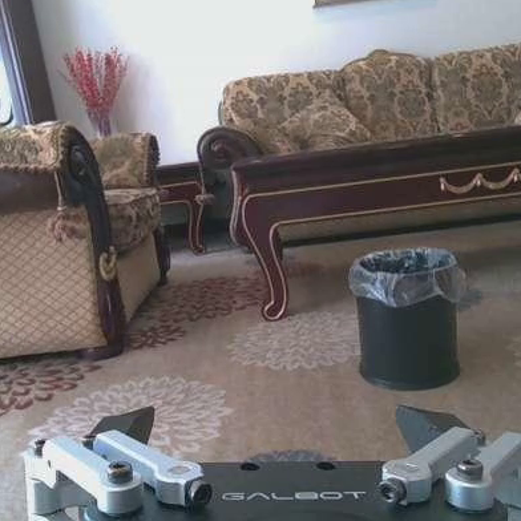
Query: I'd like the real length of the trash bin at (x=408, y=290), please. [centimetres] A rough figure will do.
Result: 31 centimeters
Query: Exceeds 11 centimeters in width: the trash bin at (x=408, y=290)? Answer yes or no.
Result: yes
Query: how far away is the trash bin at (x=408, y=290) from the camera in this shot
[centimetres] A rough figure will do.
Result: 106 centimeters
